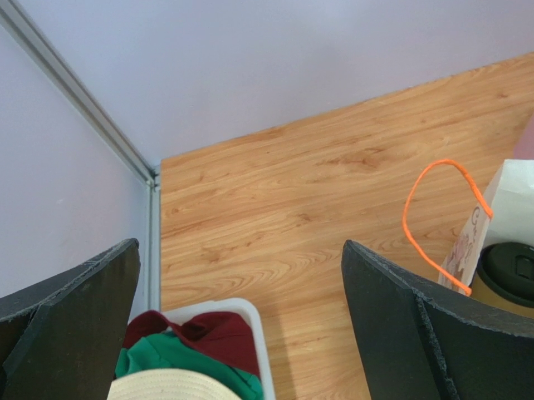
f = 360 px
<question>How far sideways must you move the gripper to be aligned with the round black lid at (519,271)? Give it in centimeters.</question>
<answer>Just about 31.4 cm to the right.</answer>
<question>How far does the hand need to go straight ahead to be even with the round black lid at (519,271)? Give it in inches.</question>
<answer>Still 4.8 in.</answer>
